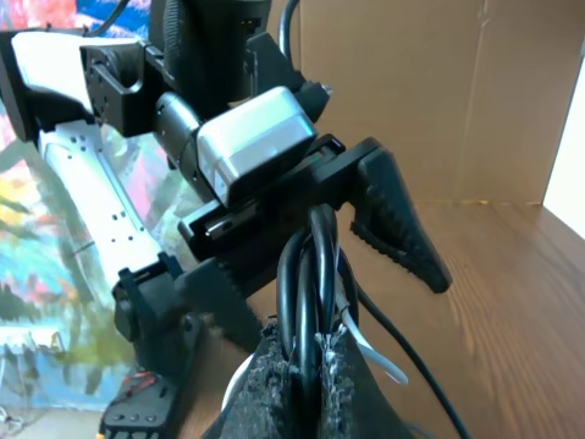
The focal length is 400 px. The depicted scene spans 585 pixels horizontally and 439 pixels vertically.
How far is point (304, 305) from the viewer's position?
91 mm

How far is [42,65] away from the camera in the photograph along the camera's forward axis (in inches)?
14.72

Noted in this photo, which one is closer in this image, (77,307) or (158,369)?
(158,369)

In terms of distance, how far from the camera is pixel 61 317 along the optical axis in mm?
1282

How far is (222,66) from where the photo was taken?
0.229 meters

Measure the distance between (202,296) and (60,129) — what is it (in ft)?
1.222

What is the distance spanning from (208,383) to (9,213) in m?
0.944

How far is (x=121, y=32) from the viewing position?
35.12 inches

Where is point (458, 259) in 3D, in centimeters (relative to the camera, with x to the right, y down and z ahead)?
(32.4, 7.8, 76.7)

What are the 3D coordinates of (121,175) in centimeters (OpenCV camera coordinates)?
(-44.4, -11.5, 103.5)

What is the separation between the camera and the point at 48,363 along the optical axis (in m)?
1.380

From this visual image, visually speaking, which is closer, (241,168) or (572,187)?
(241,168)

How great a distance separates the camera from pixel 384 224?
0.220 meters

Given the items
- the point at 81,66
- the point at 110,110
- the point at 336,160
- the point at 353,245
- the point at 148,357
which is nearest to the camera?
the point at 336,160

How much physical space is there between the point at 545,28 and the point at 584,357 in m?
0.663

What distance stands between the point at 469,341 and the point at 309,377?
1.912 ft

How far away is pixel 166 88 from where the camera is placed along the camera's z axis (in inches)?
10.31

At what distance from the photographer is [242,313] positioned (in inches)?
7.21

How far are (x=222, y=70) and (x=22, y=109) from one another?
316 mm

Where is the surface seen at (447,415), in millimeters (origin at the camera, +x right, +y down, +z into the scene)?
(185, 232, 468)

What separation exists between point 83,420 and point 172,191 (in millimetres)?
1029

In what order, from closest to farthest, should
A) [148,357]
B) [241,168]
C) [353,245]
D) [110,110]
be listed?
[241,168] → [110,110] → [148,357] → [353,245]

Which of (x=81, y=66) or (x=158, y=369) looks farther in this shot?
(x=158, y=369)
